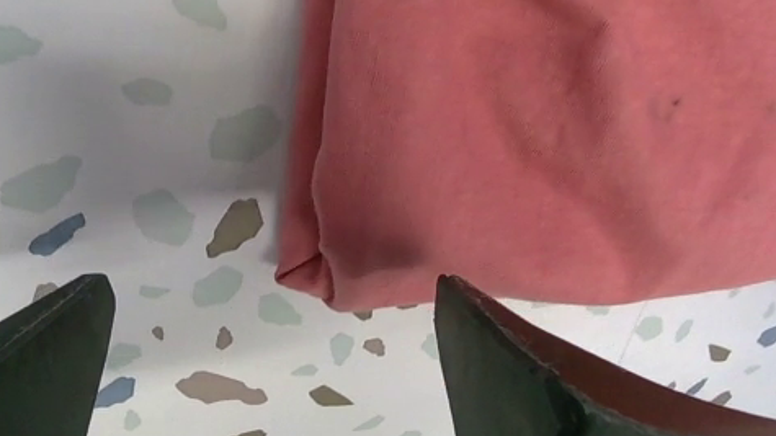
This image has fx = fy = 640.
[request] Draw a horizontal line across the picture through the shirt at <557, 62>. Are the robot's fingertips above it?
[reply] no
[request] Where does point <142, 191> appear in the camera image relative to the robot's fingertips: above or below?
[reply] above
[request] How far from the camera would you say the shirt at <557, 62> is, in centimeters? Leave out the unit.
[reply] 15.2
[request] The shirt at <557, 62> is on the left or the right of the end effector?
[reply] right
